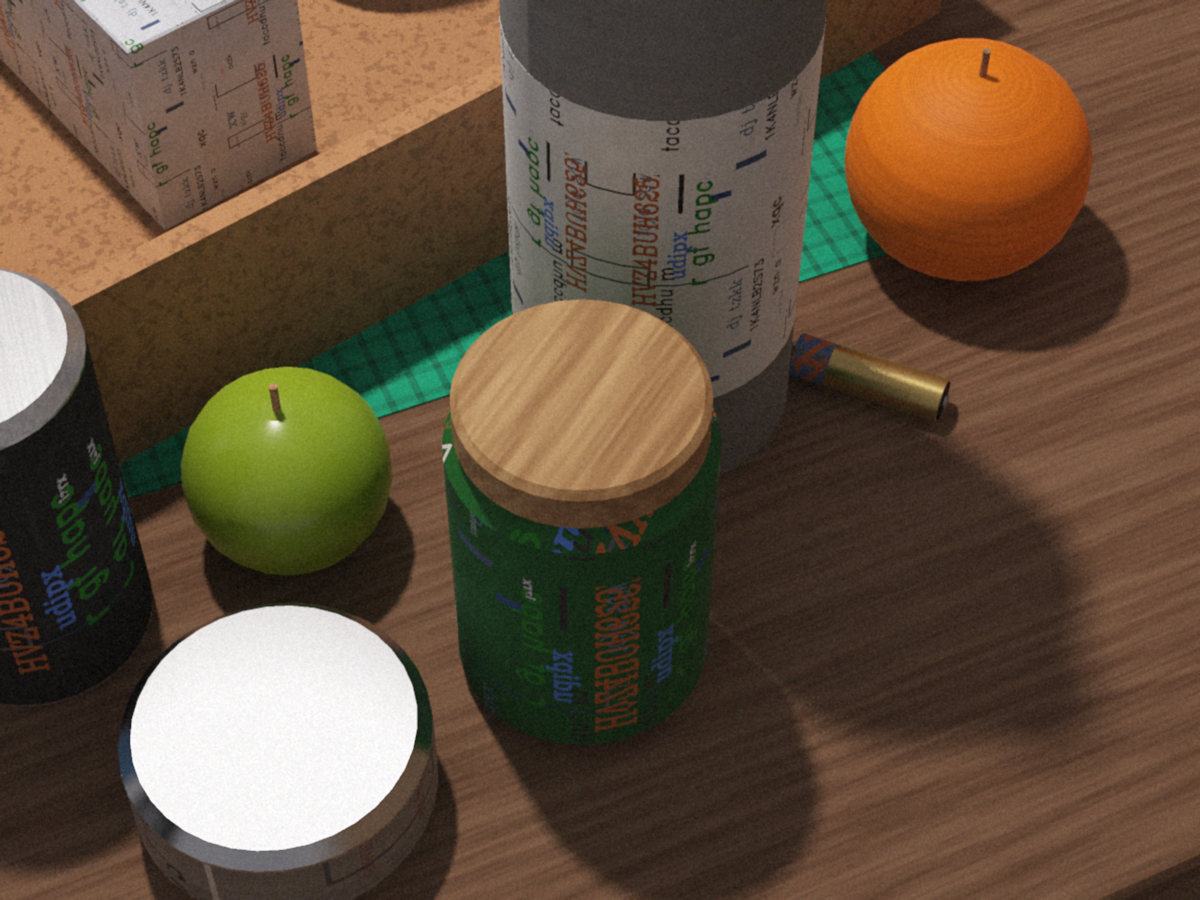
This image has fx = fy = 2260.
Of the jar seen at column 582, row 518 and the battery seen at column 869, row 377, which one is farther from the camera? battery
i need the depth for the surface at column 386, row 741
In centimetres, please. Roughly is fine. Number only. 61
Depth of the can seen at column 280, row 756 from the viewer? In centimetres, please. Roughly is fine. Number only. 60
